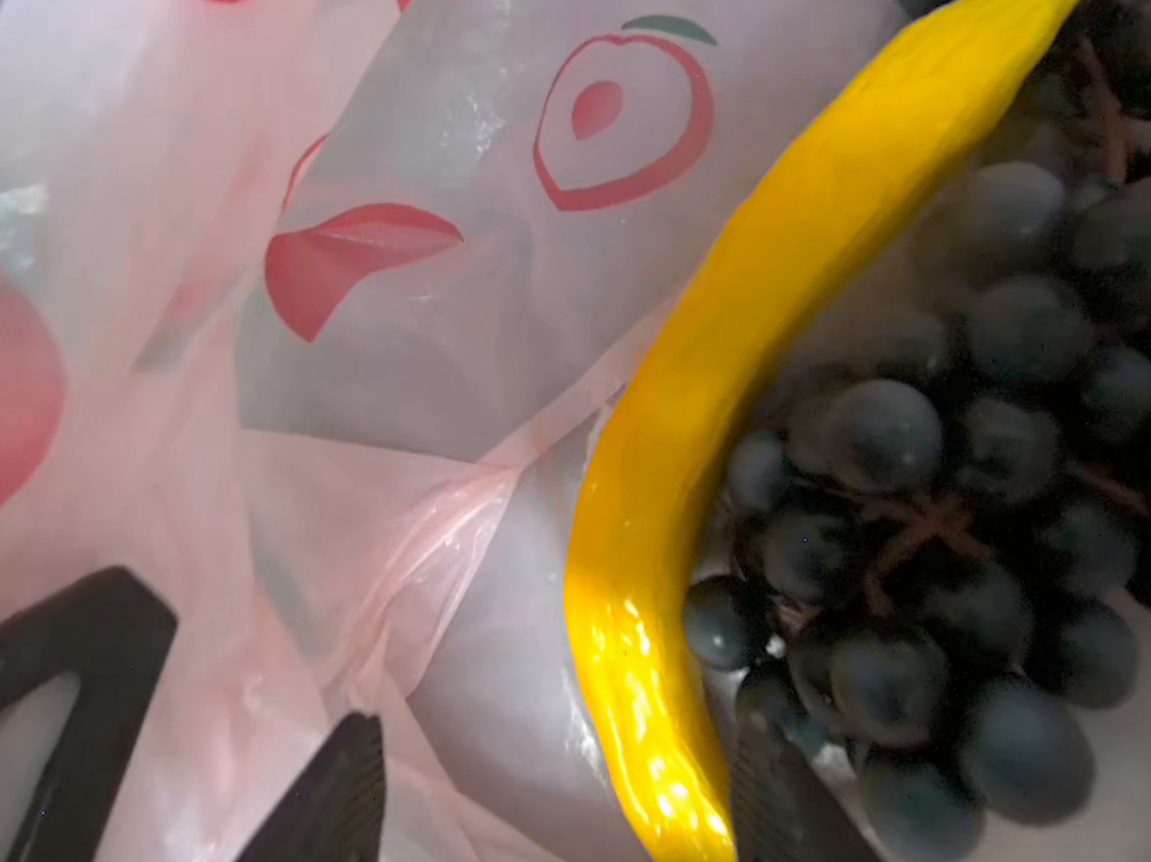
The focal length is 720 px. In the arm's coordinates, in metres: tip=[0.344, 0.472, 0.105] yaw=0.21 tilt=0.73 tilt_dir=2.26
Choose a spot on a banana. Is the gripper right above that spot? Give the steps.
Banana: at (799, 253)
Where the gripper would land: (668, 639)
Gap right in the picture ≈ 0.032 m
Gap up in the picture ≈ 0.073 m
Picture right, in the arm's axes = (cos(yaw), sin(yaw)) = (cos(0.21), sin(0.21)) = (0.978, 0.208)
Picture up, in the arm's axes = (-sin(yaw), cos(yaw)) = (-0.208, 0.978)
Move = gap right × picture right + gap up × picture up = 0.032 × (0.978, 0.208) + 0.073 × (-0.208, 0.978) = (0.016, 0.078) m
Goal = tip + move = (0.344, 0.472) + (0.016, 0.078) = (0.360, 0.550) m
Length of the move = √(0.016² + 0.078²) = 0.080 m
Lined up (within 0.02 m)? 0.080 ≥ 0.02, so no
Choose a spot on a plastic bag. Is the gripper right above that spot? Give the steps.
Plastic bag: at (466, 362)
Where the gripper would land: (668, 639)
Gap right in the picture ≈ -0.063 m
Gap up in the picture ≈ 0.063 m
Picture right, in the arm's axes = (cos(yaw), sin(yaw)) = (cos(0.21), sin(0.21)) = (0.978, 0.208)
Picture up, in the arm's axes = (-sin(yaw), cos(yaw)) = (-0.208, 0.978)
Move = gap right × picture right + gap up × picture up = -0.063 × (0.978, 0.208) + 0.063 × (-0.208, 0.978) = (-0.075, 0.049) m
Goal = tip + move = (0.344, 0.472) + (-0.075, 0.049) = (0.269, 0.521) m
Length of the move = √((-0.075)² + 0.049²) = 0.090 m
Lined up (within 0.02 m)? 0.090 ≥ 0.02, so no
